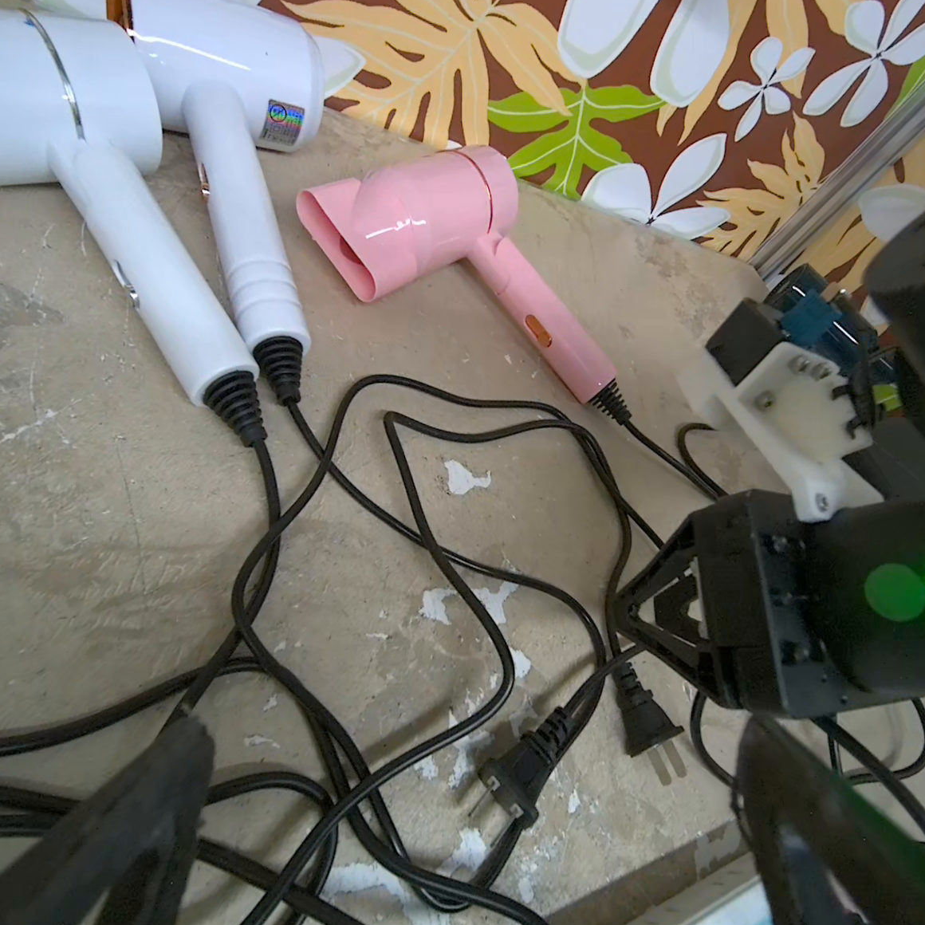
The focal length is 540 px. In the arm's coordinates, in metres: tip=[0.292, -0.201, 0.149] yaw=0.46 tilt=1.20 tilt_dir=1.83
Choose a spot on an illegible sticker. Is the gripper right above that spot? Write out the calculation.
Illegible sticker: at (285, 115)
Going straight down, the gripper lands at: (310, 828)
Gap right in the image ~ -0.093 m
Gap up in the image ~ 0.350 m
Image right, in the arm's axes = (cos(yaw), sin(yaw)) = (cos(0.46), sin(0.46)) = (0.896, 0.444)
Image up, in the arm's axes = (-sin(yaw), cos(yaw)) = (-0.444, 0.896)
Move = gap right * image right + gap up * image up = -0.093 * (0.896, 0.444) + 0.350 * (-0.444, 0.896) = (-0.239, 0.272) m
Goal = tip + move = (0.292, -0.201) + (-0.239, 0.272) = (0.053, 0.071) m
Length of the move = sqrt((-0.239)**2 + 0.272**2) = 0.362 m
Lined up (within 0.02 m)? 0.362 >= 0.02, so no
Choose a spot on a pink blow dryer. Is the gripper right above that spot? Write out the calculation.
Pink blow dryer: at (391, 225)
Going straight down, the gripper lands at: (310, 828)
Gap right in the image ~ -0.017 m, ignoring height (the point only appears right of the landing spot because of the viewpoint)
Gap up in the image ~ 0.274 m
Image right, in the arm's axes = (cos(yaw), sin(yaw)) = (cos(0.46), sin(0.46)) = (0.896, 0.444)
Image up, in the arm's axes = (-sin(yaw), cos(yaw)) = (-0.444, 0.896)
Move = gap right * image right + gap up * image up = -0.017 * (0.896, 0.444) + 0.274 * (-0.444, 0.896) = (-0.137, 0.238) m
Goal = tip + move = (0.292, -0.201) + (-0.137, 0.238) = (0.155, 0.037) m
Length of the move = sqrt((-0.137)**2 + 0.238**2) = 0.275 m
Lined up (within 0.02 m)? 0.275 >= 0.02, so no
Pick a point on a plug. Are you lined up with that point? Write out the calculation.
Plug: at (652, 730)
Going straight down, the gripper lands at: (310, 828)
Gap right in the image ~ 0.159 m
Gap up in the image ~ 0.045 m
Image right, in the arm's axes = (cos(yaw), sin(yaw)) = (cos(0.46), sin(0.46)) = (0.896, 0.444)
Image up, in the arm's axes = (-sin(yaw), cos(yaw)) = (-0.444, 0.896)
Move = gap right * image right + gap up * image up = 0.159 * (0.896, 0.444) + 0.045 * (-0.444, 0.896) = (0.122, 0.111) m
Goal = tip + move = (0.292, -0.201) + (0.122, 0.111) = (0.414, -0.090) m
Length of the move = sqrt(0.122**2 + 0.111**2) = 0.165 m
Lined up (within 0.02 m)? 0.165 >= 0.02, so no
